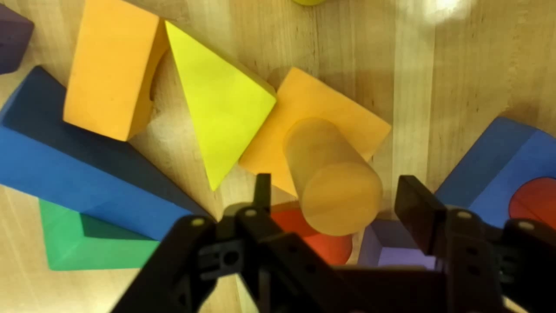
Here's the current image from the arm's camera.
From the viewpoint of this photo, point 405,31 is 21 centimetres away.
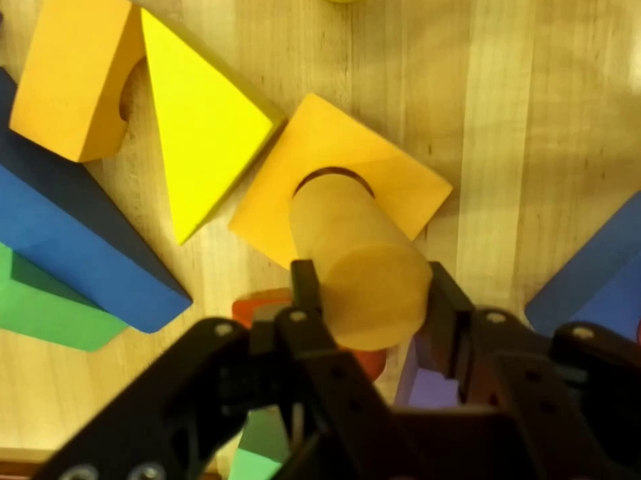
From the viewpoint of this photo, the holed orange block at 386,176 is 22 centimetres away.
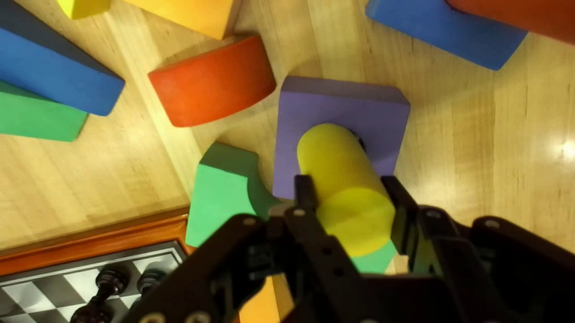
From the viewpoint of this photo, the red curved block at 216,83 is 19 centimetres away.
